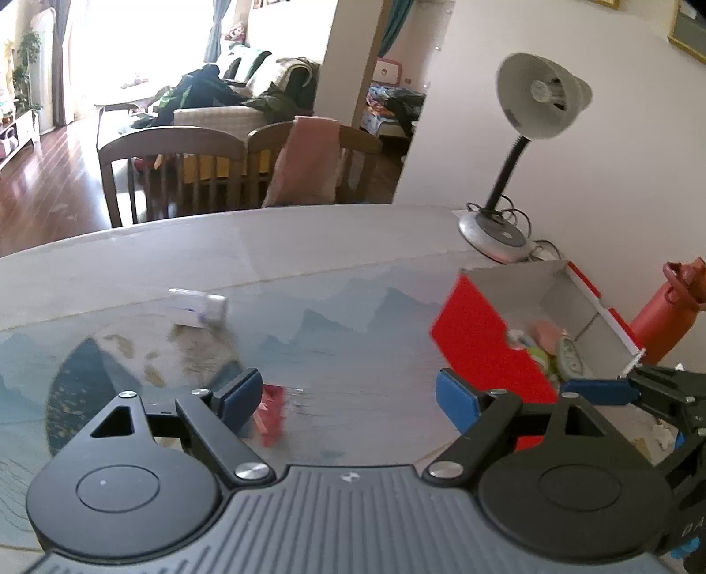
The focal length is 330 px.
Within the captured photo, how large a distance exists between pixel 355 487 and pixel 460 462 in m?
0.024

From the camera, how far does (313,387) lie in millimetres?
339

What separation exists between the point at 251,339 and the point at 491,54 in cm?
100.1

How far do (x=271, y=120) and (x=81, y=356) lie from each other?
1650mm

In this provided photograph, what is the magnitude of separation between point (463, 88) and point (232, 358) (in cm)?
101.6

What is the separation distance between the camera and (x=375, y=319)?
0.429 metres

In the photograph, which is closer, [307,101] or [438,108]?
[438,108]

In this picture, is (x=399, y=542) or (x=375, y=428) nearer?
(x=399, y=542)

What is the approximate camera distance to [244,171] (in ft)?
2.944

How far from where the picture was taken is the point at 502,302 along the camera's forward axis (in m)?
0.462

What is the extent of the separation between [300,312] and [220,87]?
2005 millimetres

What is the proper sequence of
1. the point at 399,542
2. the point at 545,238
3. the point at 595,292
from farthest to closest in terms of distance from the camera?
the point at 545,238, the point at 595,292, the point at 399,542

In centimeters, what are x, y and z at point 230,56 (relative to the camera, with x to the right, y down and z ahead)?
(-129.8, -259.3, 274.4)

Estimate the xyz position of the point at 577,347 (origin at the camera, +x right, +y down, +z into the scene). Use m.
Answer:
(0.389, 0.090, 0.465)

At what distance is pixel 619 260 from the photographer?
57.2 centimetres

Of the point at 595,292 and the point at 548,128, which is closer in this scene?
the point at 548,128

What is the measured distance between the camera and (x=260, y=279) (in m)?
0.436

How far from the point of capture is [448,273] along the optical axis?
54.1 centimetres

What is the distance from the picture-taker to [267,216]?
54.5cm

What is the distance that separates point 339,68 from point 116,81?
3.263 m

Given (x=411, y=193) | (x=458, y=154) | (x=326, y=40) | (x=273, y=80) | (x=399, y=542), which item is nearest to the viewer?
(x=399, y=542)

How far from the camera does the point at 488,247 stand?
2.003ft

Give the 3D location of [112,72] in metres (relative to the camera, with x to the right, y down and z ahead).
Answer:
(-2.942, -2.744, 2.570)
